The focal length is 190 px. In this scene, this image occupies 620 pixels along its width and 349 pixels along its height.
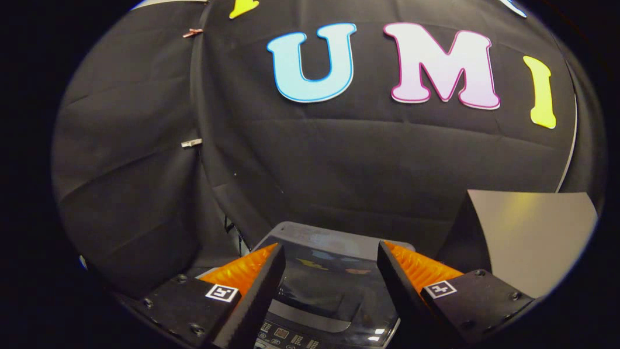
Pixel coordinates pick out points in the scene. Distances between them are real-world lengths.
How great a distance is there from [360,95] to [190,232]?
3.722ft

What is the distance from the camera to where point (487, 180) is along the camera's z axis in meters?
0.435

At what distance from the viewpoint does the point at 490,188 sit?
43.5cm

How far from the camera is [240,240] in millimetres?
1109

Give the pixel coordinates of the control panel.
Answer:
(303, 343)

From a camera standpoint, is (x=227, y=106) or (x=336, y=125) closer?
(x=336, y=125)

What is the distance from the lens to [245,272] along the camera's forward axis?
3.93 inches

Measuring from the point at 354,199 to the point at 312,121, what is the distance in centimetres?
35.8

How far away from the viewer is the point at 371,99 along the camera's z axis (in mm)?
512

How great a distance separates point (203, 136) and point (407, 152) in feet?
2.976

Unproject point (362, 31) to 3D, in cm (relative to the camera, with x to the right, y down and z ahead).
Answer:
(14.2, -50.1, 41.0)

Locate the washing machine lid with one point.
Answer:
[326,283]

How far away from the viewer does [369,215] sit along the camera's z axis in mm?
708

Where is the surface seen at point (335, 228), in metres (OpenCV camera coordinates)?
(0.110, 0.275, 0.815)

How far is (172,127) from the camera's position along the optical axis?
0.719 metres

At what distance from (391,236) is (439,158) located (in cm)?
42.3

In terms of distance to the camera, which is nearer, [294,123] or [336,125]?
[336,125]

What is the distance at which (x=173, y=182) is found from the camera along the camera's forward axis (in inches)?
30.65

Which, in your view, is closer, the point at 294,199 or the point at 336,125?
the point at 336,125

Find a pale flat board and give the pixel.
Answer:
(537, 231)
